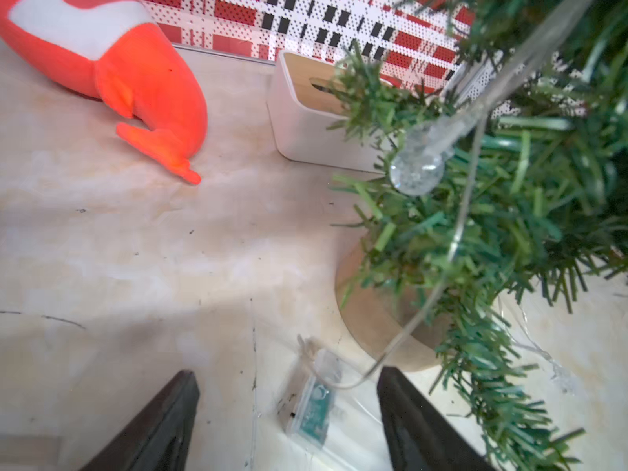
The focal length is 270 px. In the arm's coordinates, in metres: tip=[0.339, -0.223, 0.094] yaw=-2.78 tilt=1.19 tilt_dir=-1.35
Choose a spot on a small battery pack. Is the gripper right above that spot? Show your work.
Small battery pack: pixel (311, 408)
Where the gripper would land: (243, 417)
Gap right in the picture ≈ 0.042 m
Gap up in the picture ≈ 0.006 m
Picture right, in the arm's axes = (cos(yaw), sin(yaw)) = (cos(-2.78), sin(-2.78)) = (-0.935, -0.354)
Picture up, in the arm's axes = (-sin(yaw), cos(yaw)) = (0.354, -0.935)
Move = gap right × picture right + gap up × picture up = 0.042 × (-0.935, -0.354) + 0.006 × (0.354, -0.935) = (-0.037, -0.020) m
Target = tip + move = (0.339, -0.223) + (-0.037, -0.020) = (0.302, -0.243) m
Length of the move = √((-0.037)² + (-0.020)²) = 0.042 m
Lined up (within 0.02 m)? 0.042 ≥ 0.02, so no
